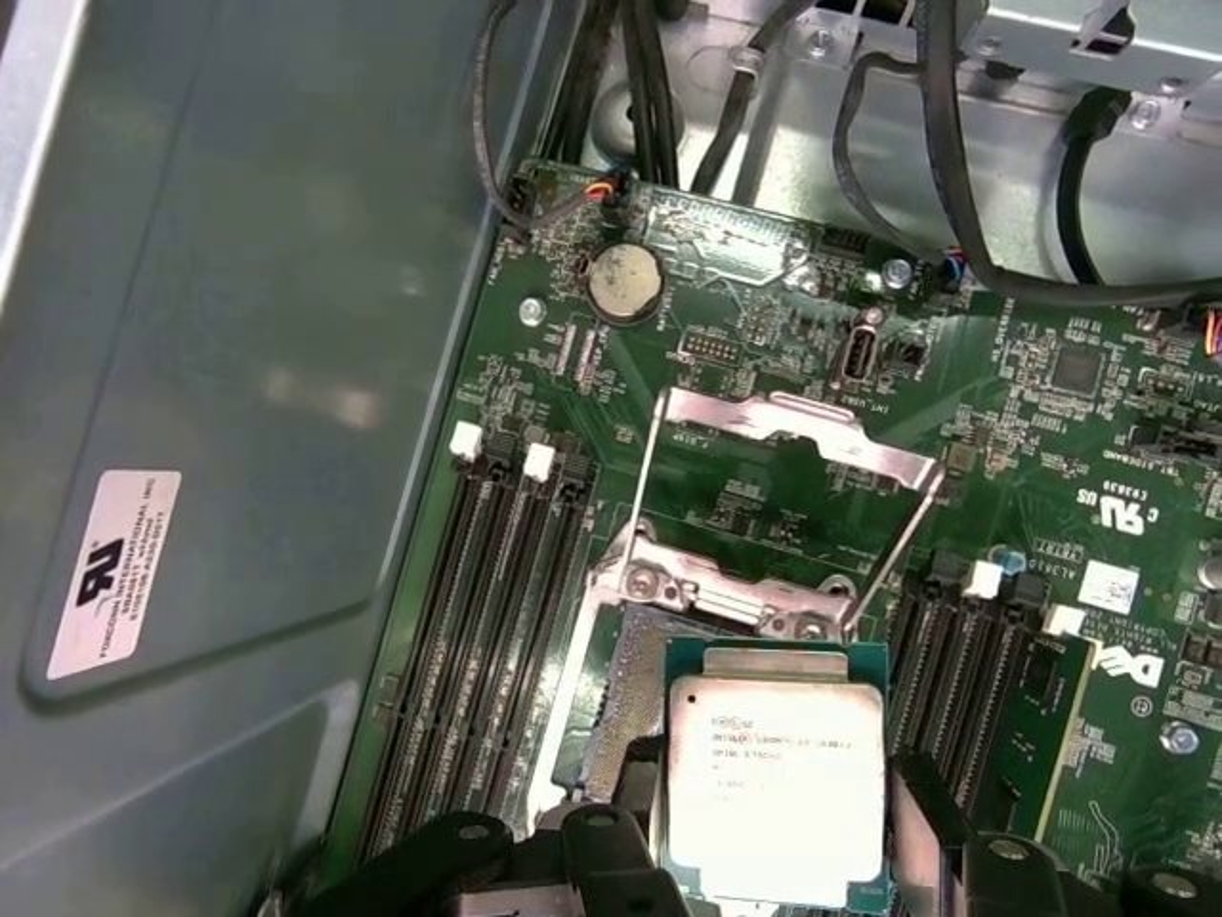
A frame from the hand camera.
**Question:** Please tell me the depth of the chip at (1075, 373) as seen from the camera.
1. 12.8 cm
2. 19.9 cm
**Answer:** 2

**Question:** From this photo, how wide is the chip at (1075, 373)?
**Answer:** 1.2 cm

